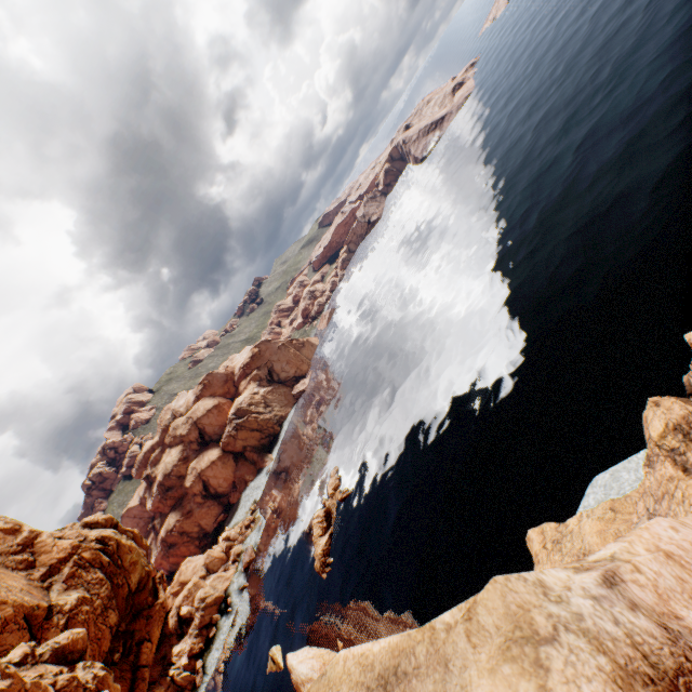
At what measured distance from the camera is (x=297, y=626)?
48406mm

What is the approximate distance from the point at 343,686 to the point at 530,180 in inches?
2703

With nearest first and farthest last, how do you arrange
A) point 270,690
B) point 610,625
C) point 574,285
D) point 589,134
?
1. point 610,625
2. point 574,285
3. point 270,690
4. point 589,134

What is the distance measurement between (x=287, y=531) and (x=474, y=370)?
4879 cm

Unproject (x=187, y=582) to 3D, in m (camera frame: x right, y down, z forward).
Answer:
(-34.74, 51.81, 75.88)

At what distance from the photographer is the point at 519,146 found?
2655 inches

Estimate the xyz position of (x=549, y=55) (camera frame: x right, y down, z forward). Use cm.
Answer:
(4624, -6587, 7850)

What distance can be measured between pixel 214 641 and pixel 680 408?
85301mm

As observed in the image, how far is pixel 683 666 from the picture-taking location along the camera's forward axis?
3229mm

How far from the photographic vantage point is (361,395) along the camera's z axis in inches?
2771

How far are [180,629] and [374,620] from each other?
57882 millimetres

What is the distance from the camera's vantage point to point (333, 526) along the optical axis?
177ft

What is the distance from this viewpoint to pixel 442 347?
176 ft

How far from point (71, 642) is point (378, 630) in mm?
27141

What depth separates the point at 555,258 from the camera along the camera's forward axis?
42.3 metres

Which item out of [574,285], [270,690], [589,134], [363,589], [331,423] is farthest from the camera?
[331,423]

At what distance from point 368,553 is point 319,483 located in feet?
76.9

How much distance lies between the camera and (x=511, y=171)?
212 feet

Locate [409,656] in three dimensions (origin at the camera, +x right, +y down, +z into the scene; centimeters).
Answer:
(85, 418, 466)

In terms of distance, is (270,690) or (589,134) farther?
(589,134)

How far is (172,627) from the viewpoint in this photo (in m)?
70.9

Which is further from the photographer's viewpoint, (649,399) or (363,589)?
(363,589)

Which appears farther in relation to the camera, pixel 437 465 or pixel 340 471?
pixel 340 471
